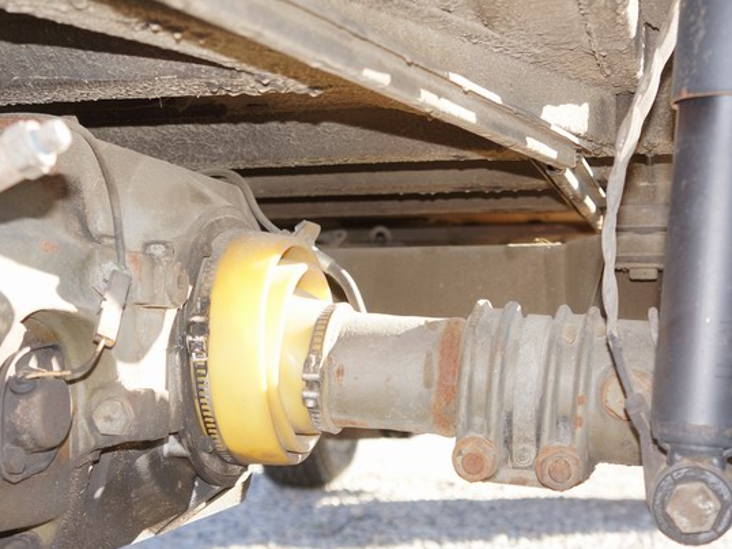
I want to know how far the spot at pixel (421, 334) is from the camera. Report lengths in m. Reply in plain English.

The range from the camera to the spot at pixel (421, 334) is 1.64 m.

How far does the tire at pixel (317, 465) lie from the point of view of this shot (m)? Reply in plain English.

The range from the camera to the tire at pixel (317, 465) is 3.15 m.

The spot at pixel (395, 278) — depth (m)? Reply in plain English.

The spot at pixel (395, 278) lies at roughly 2.07 m from the camera.

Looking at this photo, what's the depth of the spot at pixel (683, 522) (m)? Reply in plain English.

Seen from the camera, the spot at pixel (683, 522) lies at a depth of 1.44 m.

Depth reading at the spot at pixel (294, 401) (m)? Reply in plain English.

From where the picture was taken, the spot at pixel (294, 401) is about 1.65 m away.

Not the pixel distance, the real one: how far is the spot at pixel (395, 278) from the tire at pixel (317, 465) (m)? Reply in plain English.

In the real scene, the spot at pixel (395, 278) and the tire at pixel (317, 465) are separated by 1.14 m, point to point.

